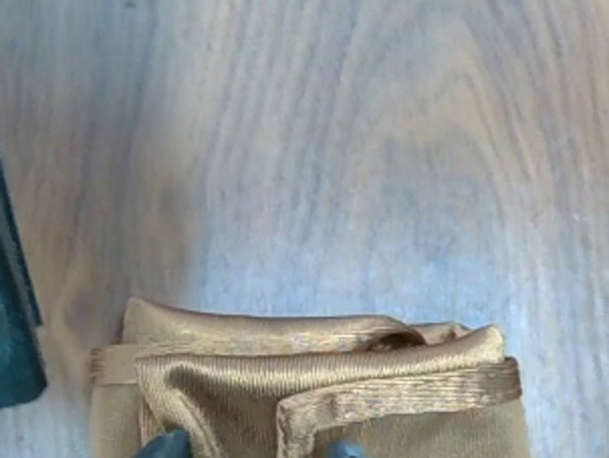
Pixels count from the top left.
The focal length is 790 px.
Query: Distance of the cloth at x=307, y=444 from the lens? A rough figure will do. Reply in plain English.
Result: The cloth at x=307, y=444 appears at a camera distance of 6 inches.
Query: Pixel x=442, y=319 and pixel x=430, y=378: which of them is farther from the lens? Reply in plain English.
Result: Depth comparison of pixel x=442, y=319 and pixel x=430, y=378: the farther is pixel x=442, y=319.
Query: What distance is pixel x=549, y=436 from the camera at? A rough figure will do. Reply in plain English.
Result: Relative to the camera, pixel x=549, y=436 sits at a depth of 7 inches.
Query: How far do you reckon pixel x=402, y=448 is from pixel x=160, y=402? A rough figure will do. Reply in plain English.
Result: The real-world distance between pixel x=402, y=448 and pixel x=160, y=402 is approximately 2 inches.
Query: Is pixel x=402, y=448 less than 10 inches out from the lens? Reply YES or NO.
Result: YES
